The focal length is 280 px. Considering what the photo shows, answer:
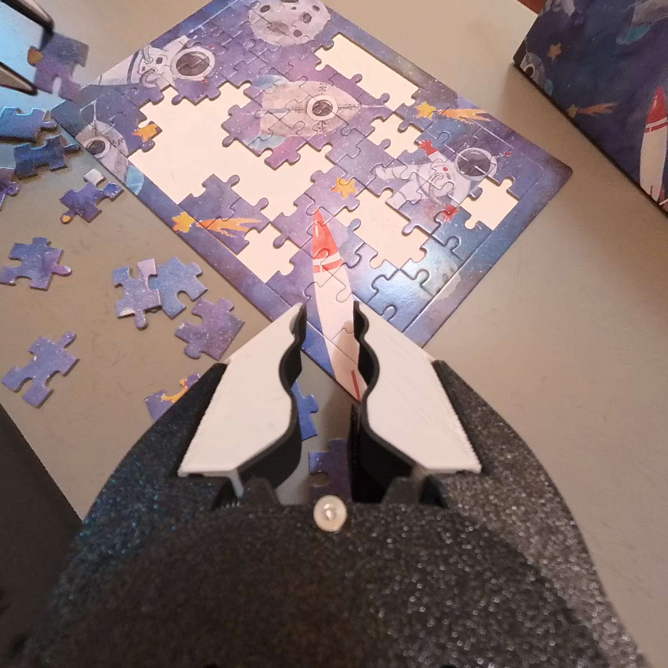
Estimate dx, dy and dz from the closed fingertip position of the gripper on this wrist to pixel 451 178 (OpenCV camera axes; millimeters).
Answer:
(81, -90, 38)

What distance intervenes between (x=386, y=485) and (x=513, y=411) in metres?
0.119

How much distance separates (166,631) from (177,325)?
152 mm

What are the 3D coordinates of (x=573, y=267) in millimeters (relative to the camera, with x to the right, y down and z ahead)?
(151, -42, 176)

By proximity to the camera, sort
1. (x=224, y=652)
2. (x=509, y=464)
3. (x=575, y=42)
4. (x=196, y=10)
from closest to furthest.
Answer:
(x=224, y=652) → (x=509, y=464) → (x=575, y=42) → (x=196, y=10)

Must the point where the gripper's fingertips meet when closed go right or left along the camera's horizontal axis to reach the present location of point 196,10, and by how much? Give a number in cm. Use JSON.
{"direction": "left", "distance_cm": 10.9}

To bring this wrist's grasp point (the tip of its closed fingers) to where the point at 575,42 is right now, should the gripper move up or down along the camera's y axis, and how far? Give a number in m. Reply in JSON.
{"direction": "up", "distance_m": 0.174}

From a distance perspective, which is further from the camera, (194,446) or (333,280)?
(333,280)

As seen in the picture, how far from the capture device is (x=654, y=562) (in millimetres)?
139

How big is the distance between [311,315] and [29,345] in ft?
0.532

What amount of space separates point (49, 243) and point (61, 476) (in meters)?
0.139

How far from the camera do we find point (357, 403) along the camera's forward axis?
0.157 m

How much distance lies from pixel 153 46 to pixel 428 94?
211 millimetres

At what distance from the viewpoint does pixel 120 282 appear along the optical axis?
169 millimetres

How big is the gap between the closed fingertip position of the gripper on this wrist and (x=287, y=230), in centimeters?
6.5

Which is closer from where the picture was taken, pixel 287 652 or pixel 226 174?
pixel 287 652

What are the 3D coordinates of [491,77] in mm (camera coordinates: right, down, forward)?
(119, -194, 211)

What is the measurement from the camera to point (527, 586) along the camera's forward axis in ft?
0.140

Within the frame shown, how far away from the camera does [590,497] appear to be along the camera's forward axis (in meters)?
0.146

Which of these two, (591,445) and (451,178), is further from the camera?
(451,178)

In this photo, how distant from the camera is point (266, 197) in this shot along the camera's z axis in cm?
18.7

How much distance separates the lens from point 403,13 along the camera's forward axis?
22.5 cm

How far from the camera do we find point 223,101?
0.205m

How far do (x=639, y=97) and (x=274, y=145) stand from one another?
0.229 metres

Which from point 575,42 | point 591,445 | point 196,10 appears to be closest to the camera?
point 591,445

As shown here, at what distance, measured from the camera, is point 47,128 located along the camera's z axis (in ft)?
0.641

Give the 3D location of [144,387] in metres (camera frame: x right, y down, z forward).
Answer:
(-0.106, 0.030, 0.157)
